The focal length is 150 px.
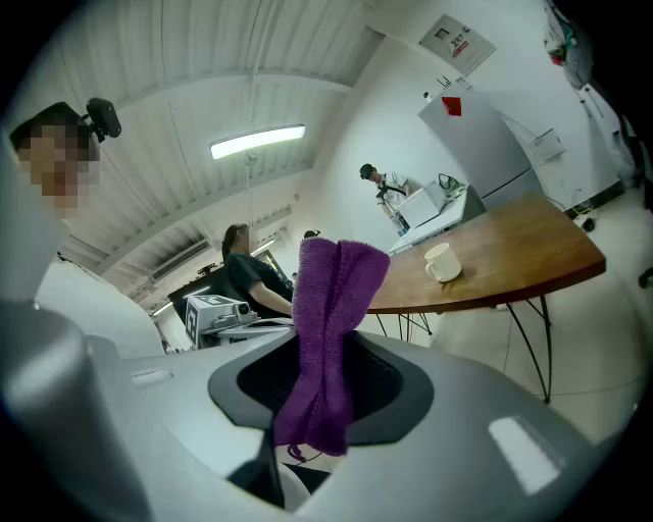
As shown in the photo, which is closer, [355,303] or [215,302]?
[355,303]

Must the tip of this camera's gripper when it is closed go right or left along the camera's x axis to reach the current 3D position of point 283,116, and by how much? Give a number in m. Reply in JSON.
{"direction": "left", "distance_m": 0.581}

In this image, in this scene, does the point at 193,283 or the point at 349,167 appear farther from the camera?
the point at 349,167

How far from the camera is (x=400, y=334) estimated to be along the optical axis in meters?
1.289

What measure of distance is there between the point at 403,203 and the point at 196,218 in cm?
329.0

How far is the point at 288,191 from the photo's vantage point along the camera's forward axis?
11.961ft

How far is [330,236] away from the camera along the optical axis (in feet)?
12.462

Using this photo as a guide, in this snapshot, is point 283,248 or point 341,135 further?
point 283,248

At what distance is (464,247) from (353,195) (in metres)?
2.470

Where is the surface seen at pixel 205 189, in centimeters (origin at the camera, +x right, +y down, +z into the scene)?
(-188.7, -109.2, 196.8)

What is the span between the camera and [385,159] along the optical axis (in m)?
1.946

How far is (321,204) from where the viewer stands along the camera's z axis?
3457 mm

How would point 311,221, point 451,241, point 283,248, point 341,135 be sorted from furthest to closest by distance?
point 283,248 → point 311,221 → point 341,135 → point 451,241

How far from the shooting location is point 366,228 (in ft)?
9.303

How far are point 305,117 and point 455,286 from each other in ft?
9.314

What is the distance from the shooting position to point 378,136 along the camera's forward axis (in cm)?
181.3

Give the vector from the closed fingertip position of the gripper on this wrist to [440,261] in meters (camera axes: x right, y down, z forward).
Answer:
(0.354, -0.042, 0.292)

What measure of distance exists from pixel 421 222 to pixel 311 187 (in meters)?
2.810

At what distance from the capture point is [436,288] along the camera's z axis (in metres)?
0.434

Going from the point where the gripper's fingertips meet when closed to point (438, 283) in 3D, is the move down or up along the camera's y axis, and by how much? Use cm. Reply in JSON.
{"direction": "down", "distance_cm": 3.4}

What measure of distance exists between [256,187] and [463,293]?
314.1 cm

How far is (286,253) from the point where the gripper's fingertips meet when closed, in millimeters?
4710

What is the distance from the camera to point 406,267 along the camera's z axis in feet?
2.492

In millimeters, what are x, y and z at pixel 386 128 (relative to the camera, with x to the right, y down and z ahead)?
(848, -1778, 1672)

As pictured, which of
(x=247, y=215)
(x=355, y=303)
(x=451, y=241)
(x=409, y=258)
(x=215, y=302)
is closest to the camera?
(x=355, y=303)

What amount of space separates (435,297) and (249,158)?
232.3 centimetres

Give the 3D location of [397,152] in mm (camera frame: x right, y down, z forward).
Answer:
(1000, -1452, 1760)
